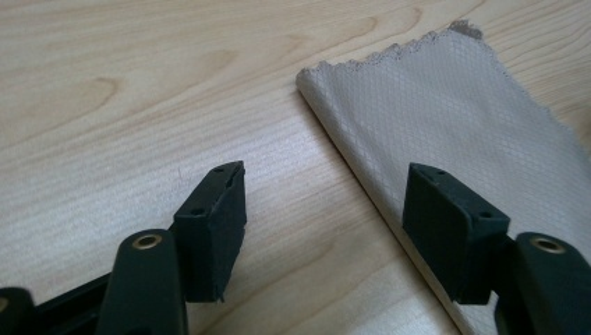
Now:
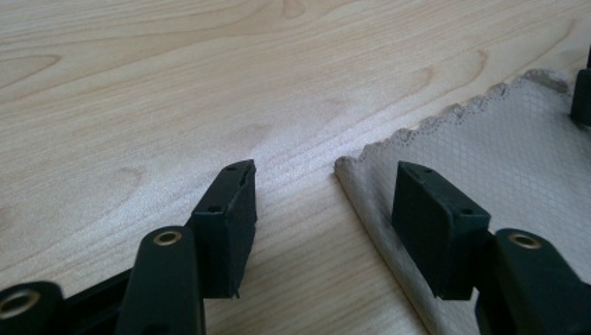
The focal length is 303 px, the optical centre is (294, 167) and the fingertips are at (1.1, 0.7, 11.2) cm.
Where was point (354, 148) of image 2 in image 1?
[312, 64]
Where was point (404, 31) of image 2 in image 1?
out of view
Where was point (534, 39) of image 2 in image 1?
[458, 3]
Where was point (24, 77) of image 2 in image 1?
out of view
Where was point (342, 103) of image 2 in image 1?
[300, 39]
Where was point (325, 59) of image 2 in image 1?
[286, 4]
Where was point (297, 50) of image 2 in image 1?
out of view
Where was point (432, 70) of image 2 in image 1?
[377, 19]
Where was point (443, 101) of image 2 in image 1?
[386, 43]
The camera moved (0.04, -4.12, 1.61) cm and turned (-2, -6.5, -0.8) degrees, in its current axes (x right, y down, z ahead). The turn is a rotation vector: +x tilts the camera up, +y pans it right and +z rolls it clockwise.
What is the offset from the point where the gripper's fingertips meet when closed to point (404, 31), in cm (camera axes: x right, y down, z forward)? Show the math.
Match in image 1: out of view, so can't triangulate
Depth by eye: about 14.9 cm
Right of the camera = (x - centre x) * depth / focal length = (404 - 294) * 14.9 / 303 = 5.4 cm
Down from the camera = (y - centre y) * depth / focal length = (31 - 167) * 14.9 / 303 = -6.7 cm
Offset = (right, down, depth) - fingertips = (5.4, -6.7, 14.9) - (1.1, 0.7, 11.2) = (4.3, -7.4, 3.7) cm
Between the fingers? no
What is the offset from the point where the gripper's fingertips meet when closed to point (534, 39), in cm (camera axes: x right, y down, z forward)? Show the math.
Match in image 1: (458, 3)
Lens distortion: small
Corrected for the turn = (458, 3) rotated by (2, 6.5, 0.8) degrees = (512, -21)
Disparity in y = -21 - 39 = -60 px
Pixels from centre = -21 - 167 = -188 px
Depth = (focal length * move down - pixels from centre * move ahead) / disparity = (303 * (-4.12) - (-188) * 1.61) / (-60) = (-1248.36 - (-302.68)) / (-60) = -945.68 / (-60) = 15.8 cm
Right of the camera: about 12.7 cm
Down from the camera: about -6.7 cm
Offset = (right, down, depth) - fingertips = (12.7, -6.7, 15.8) - (1.1, 0.7, 11.2) = (11.6, -7.4, 4.6) cm
Between the fingers? no
